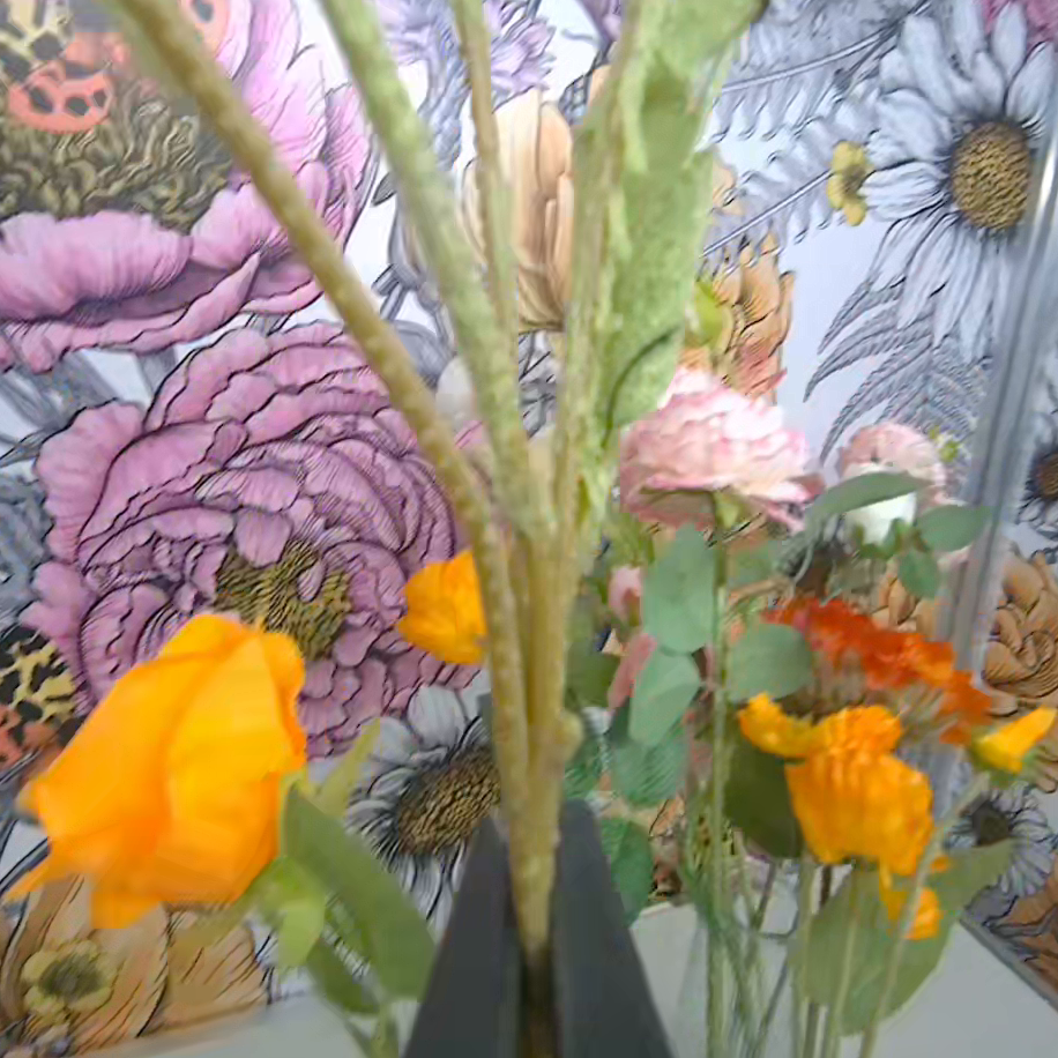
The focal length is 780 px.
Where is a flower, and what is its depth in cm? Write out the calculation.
Location: (253, 499)
Opposite edges: (150, 403), (343, 749)
Apparent size = √((343 - 150)² + (749 - 403)²) = 396 px
Actual size ≈ 28.4 cm
Distance from the camera = focal length · actual size / apparent size = 780 · 28.4 / 396 = 55.9 cm
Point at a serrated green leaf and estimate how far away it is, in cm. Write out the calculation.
Location: (768, 662)
Opposite edges: (725, 660), (813, 660)
Apparent size = 813 - 725 = 88 px
Actual size ≈ 3.5 cm
Distance from the camera = focal length · actual size / apparent size = 780 · 3.5 / 88 = 31.0 cm
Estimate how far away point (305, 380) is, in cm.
54.2
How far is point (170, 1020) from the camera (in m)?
0.585
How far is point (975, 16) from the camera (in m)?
0.725
